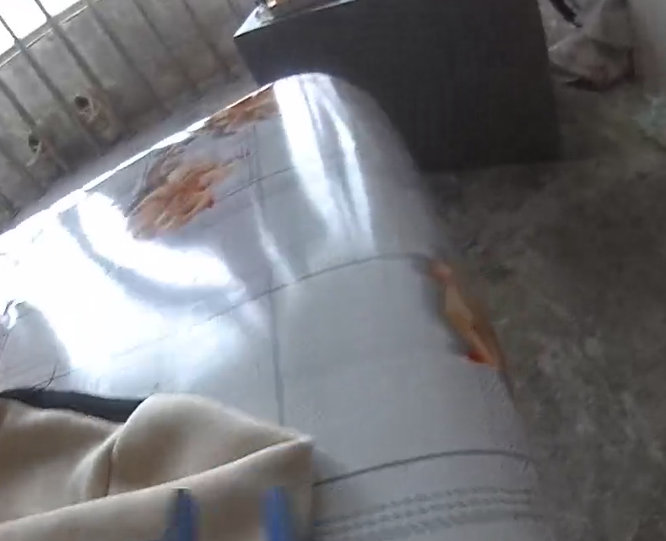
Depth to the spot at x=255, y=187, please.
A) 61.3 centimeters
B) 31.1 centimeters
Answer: B
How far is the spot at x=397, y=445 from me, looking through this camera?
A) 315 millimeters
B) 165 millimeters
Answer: B
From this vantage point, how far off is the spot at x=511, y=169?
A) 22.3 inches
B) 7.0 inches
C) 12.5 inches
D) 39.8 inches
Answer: D
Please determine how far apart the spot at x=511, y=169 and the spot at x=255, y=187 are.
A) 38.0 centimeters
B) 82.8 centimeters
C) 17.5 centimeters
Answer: B
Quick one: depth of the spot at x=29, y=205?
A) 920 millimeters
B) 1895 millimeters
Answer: B
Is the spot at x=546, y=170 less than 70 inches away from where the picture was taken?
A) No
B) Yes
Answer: B
